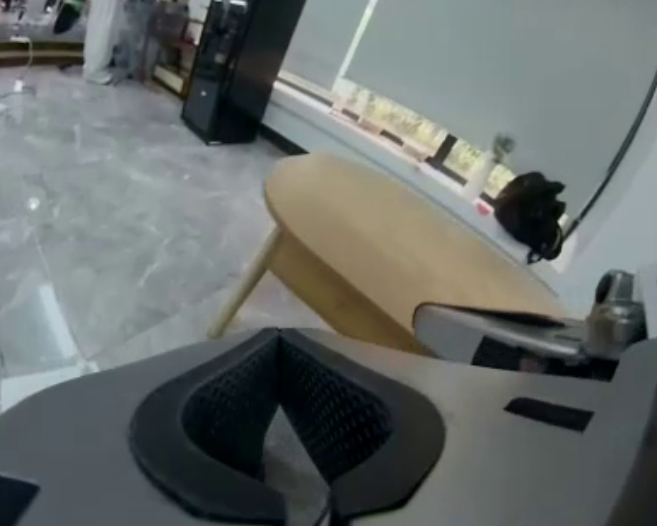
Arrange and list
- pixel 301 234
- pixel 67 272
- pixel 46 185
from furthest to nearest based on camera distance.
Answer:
1. pixel 46 185
2. pixel 67 272
3. pixel 301 234

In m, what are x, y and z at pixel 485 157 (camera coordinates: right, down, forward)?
(0.848, -0.503, 1.231)

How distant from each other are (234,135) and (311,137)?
1.647 feet

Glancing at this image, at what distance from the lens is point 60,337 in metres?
0.40

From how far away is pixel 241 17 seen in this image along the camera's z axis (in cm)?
84.4

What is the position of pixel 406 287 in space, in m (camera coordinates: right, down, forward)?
(0.106, 0.035, 0.360)

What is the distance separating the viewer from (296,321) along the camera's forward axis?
2.606 ft

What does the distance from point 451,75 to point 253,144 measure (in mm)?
1303

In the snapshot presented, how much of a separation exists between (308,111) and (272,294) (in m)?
1.24

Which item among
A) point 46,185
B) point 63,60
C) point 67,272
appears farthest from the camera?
point 63,60

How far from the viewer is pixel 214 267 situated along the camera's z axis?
0.77 metres

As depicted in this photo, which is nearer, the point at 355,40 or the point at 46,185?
the point at 46,185

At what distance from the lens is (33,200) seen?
0.49 m

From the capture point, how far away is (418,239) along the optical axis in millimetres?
489

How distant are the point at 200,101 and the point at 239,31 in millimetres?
479

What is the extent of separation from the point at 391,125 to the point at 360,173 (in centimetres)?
117.9

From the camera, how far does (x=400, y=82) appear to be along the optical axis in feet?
4.35

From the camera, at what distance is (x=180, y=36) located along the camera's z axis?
5.061 feet

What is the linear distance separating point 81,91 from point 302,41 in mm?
1694

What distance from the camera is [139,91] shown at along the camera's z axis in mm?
1364

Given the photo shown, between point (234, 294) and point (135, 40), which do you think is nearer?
point (234, 294)

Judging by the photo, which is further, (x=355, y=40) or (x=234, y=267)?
(x=355, y=40)

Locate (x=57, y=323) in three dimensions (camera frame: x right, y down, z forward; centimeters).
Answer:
(-60.1, 18.3, 40.4)
